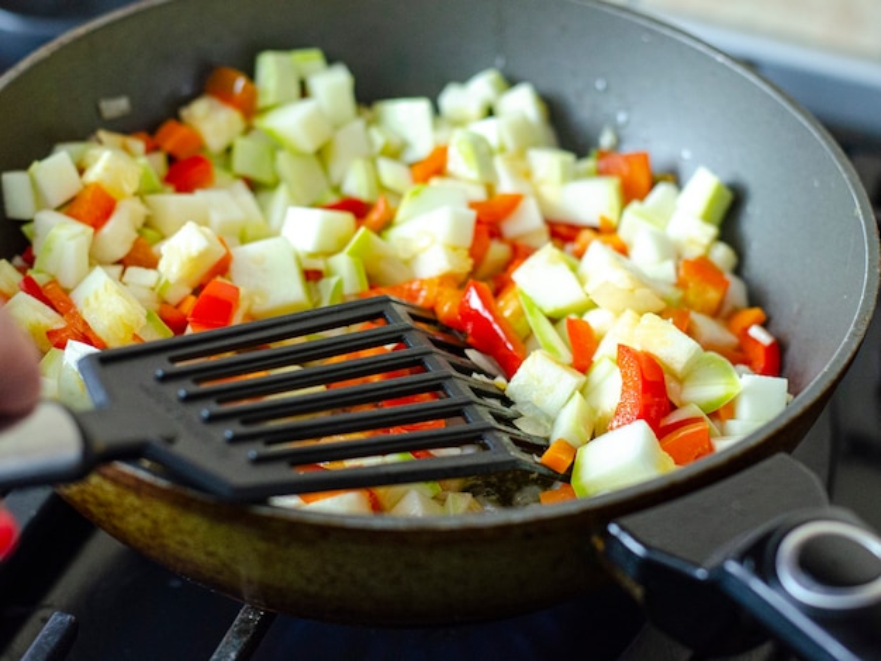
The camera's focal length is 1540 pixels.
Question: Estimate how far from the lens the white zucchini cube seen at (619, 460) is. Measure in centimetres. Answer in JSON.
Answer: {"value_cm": 41.4}

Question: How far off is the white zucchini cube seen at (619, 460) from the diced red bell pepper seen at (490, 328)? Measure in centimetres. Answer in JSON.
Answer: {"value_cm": 7.6}

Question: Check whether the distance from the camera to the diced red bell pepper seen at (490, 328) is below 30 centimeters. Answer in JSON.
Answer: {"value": false}

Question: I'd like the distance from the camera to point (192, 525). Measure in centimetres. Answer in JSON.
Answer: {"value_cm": 36.1}

